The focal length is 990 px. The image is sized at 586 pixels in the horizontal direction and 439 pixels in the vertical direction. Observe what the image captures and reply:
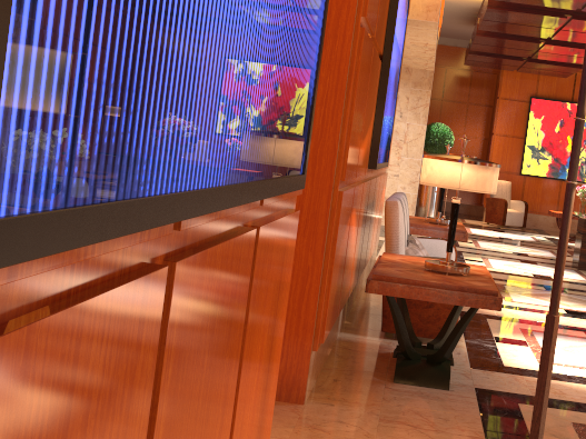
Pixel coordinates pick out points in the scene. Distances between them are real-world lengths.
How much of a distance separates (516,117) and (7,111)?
69.3 feet

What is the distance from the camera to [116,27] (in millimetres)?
996

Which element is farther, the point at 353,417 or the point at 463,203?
the point at 463,203

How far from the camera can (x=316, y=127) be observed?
4697 mm

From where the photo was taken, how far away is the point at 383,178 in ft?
30.2

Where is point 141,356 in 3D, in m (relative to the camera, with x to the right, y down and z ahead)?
(-0.22, 0.20, 1.48)

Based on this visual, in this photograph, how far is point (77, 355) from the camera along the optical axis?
1193 mm

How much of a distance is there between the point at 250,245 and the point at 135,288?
3.01 feet

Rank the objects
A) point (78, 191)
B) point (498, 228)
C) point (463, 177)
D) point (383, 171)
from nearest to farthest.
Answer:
point (78, 191), point (463, 177), point (383, 171), point (498, 228)

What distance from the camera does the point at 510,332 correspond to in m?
7.51

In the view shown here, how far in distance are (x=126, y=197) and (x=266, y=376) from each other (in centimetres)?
185

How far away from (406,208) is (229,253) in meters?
5.59

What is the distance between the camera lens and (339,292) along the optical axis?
5.49 m

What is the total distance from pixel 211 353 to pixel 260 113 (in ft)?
1.65

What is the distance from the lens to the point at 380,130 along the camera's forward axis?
649 centimetres

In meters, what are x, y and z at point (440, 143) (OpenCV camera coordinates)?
(2.85, -1.46, 18.82)

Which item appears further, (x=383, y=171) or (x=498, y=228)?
(x=498, y=228)

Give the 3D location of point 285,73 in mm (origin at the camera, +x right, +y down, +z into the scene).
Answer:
(-16, -313, 2114)

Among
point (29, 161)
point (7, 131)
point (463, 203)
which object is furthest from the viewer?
point (463, 203)

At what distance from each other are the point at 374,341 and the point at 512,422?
1760mm

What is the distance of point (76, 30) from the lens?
892mm

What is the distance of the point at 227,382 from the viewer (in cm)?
225

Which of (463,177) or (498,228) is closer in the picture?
(463,177)
